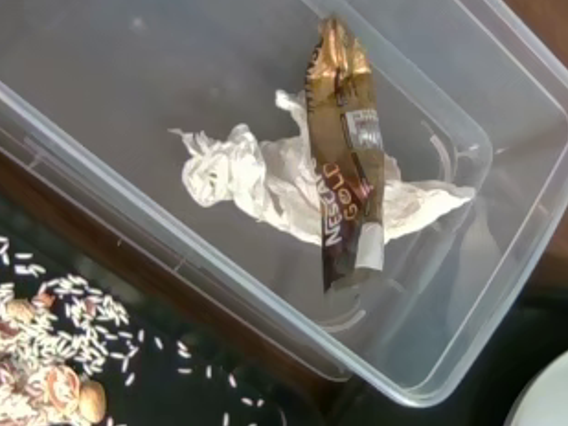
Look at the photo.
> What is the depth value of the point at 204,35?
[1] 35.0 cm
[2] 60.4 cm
1
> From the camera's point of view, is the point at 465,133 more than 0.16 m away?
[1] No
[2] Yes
2
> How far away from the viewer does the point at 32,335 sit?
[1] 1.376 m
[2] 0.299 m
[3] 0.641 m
2
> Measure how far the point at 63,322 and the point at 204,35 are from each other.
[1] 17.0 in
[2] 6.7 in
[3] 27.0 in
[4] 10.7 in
2
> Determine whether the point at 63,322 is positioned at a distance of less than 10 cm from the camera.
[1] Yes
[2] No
2
